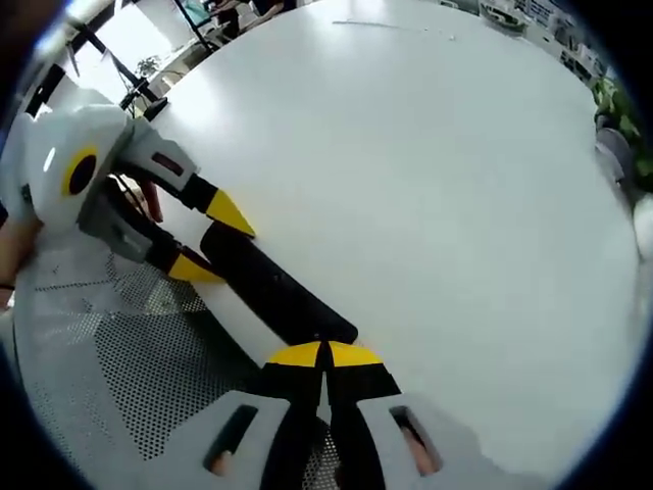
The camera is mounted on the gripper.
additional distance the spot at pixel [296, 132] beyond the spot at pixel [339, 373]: 13 cm
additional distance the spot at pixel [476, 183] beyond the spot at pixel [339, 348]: 5 cm
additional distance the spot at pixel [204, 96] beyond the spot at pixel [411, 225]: 16 cm
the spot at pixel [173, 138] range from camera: 29 cm
